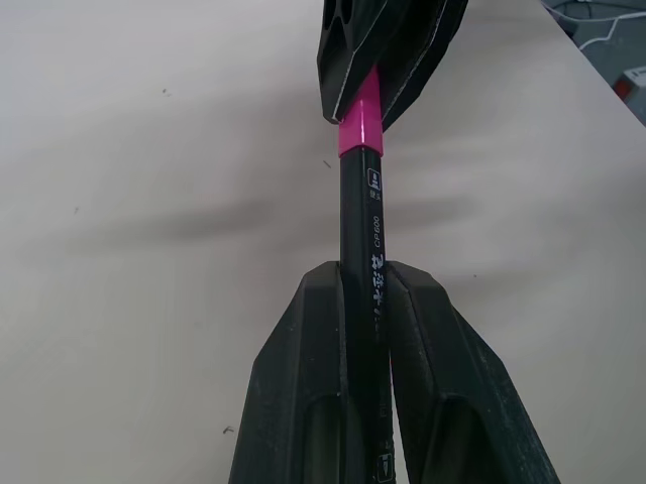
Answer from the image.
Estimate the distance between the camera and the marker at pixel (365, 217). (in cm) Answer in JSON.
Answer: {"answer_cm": 9.6}
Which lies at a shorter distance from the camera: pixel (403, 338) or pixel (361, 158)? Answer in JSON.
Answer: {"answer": "pixel (403, 338)"}
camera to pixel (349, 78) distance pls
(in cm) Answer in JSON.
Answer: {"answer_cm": 9.9}
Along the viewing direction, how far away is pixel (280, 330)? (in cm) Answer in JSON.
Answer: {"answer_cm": 7.4}
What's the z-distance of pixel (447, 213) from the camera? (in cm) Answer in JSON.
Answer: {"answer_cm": 19.0}
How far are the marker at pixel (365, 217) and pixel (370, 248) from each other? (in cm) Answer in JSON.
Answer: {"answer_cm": 0.8}
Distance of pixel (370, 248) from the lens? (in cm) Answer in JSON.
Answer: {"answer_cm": 9.4}
